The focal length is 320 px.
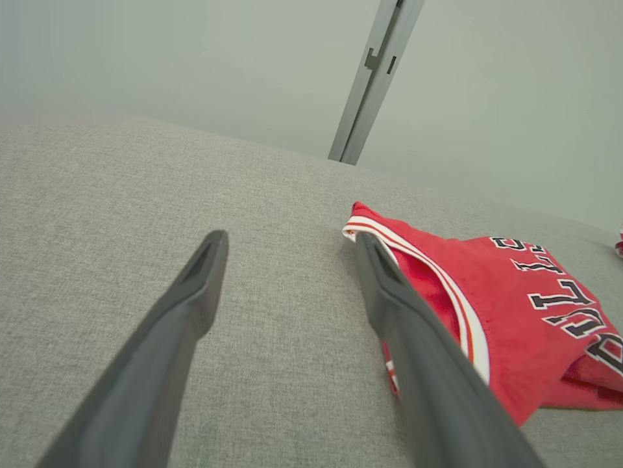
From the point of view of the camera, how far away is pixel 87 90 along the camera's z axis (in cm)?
60.9

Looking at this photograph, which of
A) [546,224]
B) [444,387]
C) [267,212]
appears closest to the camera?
[444,387]

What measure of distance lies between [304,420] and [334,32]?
26.40 inches

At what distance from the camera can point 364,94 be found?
27.75 inches

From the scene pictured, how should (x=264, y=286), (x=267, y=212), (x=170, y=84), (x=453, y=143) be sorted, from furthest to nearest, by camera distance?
(x=453, y=143), (x=170, y=84), (x=267, y=212), (x=264, y=286)

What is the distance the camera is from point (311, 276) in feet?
0.819

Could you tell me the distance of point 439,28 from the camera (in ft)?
2.067

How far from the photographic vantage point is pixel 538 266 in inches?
11.19

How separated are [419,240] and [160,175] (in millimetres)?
249

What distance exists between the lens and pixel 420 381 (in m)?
0.066

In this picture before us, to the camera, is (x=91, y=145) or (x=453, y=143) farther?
(x=453, y=143)

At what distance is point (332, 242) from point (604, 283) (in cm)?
34.6

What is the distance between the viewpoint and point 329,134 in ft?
2.421

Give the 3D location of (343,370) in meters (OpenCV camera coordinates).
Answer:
(0.020, 0.085, 0.201)

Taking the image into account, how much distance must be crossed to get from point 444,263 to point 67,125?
1.404ft

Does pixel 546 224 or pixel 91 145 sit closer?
pixel 91 145

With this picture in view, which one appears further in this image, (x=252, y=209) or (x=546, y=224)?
(x=546, y=224)

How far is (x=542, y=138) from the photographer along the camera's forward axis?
0.801 metres

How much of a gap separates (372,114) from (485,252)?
527mm

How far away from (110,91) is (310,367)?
715 mm

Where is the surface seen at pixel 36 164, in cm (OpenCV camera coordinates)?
(-25.4, -6.4, 26.1)

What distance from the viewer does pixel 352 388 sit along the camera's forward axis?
0.194 metres

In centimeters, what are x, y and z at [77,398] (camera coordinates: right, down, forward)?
(-11.5, 8.2, 14.4)
